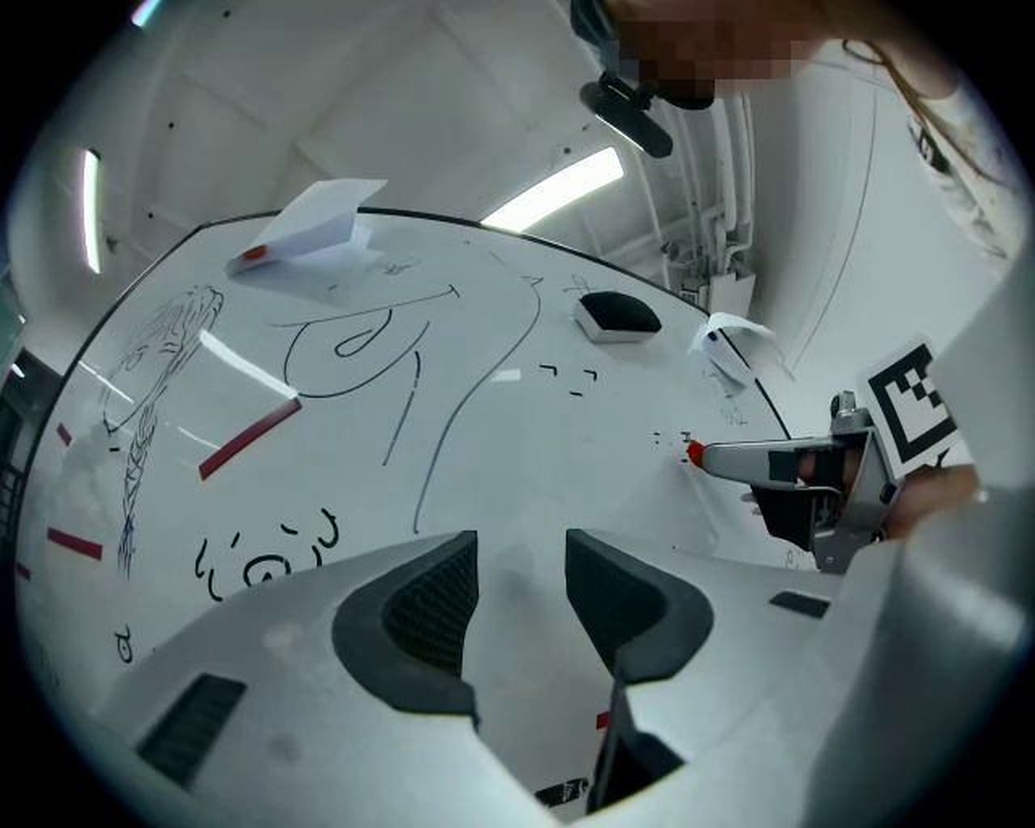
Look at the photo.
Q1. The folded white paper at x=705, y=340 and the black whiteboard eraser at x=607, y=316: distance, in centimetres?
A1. about 34.2 centimeters

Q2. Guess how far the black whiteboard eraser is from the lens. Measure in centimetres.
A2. about 24.4 centimeters

